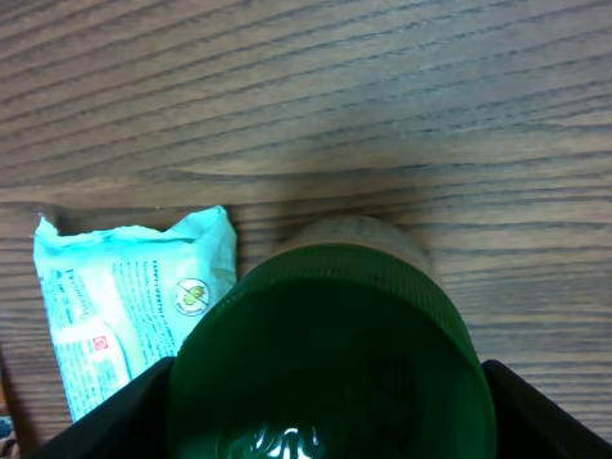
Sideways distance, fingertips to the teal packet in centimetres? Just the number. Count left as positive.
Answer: 6.9
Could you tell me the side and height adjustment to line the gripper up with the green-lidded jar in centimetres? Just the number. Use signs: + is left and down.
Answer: 0.1, -1.4
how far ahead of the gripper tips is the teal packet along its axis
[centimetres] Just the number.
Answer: 5.1
